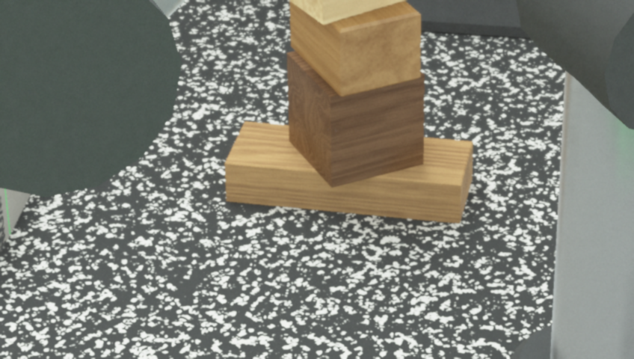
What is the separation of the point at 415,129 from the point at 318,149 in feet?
0.152

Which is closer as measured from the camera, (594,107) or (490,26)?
(594,107)

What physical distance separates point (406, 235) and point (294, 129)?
76 mm

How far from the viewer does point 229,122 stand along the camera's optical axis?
3.504 ft

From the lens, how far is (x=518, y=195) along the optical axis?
100.2 centimetres

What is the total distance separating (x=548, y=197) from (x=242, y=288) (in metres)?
0.164

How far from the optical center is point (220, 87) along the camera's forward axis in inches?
43.31

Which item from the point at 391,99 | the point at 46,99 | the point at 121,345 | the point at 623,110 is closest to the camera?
the point at 46,99

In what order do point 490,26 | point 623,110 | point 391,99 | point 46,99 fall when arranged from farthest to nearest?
point 490,26, point 391,99, point 623,110, point 46,99

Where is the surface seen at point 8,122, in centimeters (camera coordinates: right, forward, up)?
(-7.5, 50.3, 1.4)

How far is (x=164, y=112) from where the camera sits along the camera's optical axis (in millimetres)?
519

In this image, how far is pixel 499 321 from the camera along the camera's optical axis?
91.2 centimetres

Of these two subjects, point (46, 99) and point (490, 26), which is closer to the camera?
point (46, 99)

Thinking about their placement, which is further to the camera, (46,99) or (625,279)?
(625,279)

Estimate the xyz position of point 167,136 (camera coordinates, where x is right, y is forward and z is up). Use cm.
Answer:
(-7.6, 105.7, 2.2)

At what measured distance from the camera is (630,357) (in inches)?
31.21

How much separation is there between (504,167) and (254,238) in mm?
137

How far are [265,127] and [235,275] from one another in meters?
0.100

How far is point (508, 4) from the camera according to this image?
115.7 centimetres

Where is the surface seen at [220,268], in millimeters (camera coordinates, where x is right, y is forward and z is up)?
(-44, 951, -41)

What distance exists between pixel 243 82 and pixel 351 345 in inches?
9.72

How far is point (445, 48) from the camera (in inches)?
44.68

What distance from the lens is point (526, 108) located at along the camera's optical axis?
1.075 metres
